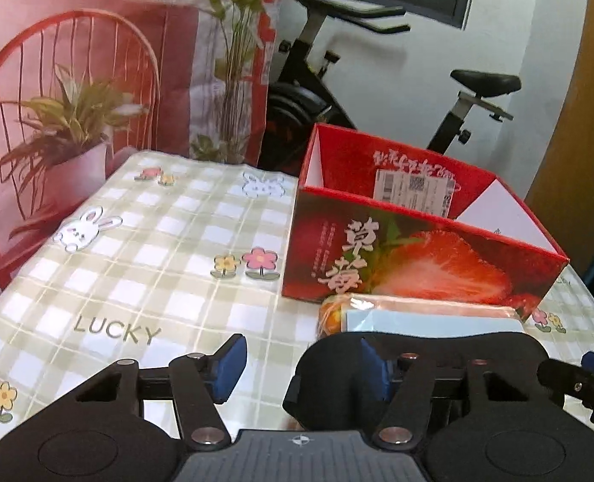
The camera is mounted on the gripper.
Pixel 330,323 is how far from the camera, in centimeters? 25.1 cm.
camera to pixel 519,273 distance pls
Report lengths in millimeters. 274 mm.
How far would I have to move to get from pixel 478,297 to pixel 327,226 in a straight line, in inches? 7.3 in.
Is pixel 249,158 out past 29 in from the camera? Yes.
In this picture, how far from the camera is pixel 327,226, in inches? 10.9 in.
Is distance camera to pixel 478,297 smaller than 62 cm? Yes.
